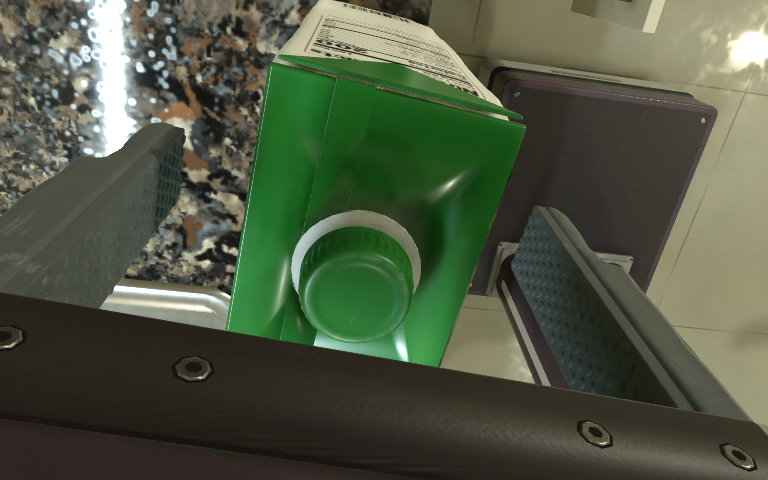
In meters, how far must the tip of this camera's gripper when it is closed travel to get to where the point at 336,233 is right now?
0.053

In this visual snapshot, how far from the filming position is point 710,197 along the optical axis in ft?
4.465

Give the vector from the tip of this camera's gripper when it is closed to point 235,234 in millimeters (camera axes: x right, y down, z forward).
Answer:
(-82, 9, 164)

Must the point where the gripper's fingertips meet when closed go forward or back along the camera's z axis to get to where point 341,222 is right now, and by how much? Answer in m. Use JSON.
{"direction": "back", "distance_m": 0.049}

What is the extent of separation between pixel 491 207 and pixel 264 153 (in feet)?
0.178

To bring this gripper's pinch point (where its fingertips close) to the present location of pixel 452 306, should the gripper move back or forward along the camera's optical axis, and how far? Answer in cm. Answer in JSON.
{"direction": "back", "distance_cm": 3.5}

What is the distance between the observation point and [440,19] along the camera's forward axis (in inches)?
45.59

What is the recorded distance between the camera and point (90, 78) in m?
0.305

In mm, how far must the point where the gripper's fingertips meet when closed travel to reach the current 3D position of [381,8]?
154

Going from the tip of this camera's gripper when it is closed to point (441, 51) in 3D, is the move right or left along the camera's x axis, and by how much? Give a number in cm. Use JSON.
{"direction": "right", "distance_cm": 2.8}

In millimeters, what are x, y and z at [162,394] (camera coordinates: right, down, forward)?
(-24, 17, 62)

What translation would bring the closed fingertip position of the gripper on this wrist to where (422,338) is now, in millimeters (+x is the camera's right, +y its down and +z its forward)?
(18, 38, -31)

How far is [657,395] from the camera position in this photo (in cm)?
11.0

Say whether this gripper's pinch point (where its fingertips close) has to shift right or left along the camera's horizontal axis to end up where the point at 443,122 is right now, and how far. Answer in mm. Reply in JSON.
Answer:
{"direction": "right", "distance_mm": 21}

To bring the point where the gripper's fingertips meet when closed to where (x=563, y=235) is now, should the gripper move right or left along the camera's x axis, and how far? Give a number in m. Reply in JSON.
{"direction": "right", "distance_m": 0.060}

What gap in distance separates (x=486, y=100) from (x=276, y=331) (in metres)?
0.080

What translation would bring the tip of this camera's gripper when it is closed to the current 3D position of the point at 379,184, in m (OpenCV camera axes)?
(0.007, -0.001, -0.051)

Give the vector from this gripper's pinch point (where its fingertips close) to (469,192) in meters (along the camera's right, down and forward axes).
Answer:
(0.028, 0.001, -0.050)

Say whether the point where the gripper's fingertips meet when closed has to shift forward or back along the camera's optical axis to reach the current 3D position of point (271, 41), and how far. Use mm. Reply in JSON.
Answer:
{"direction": "forward", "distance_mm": 115}

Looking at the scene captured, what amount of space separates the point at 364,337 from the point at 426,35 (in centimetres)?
15.2
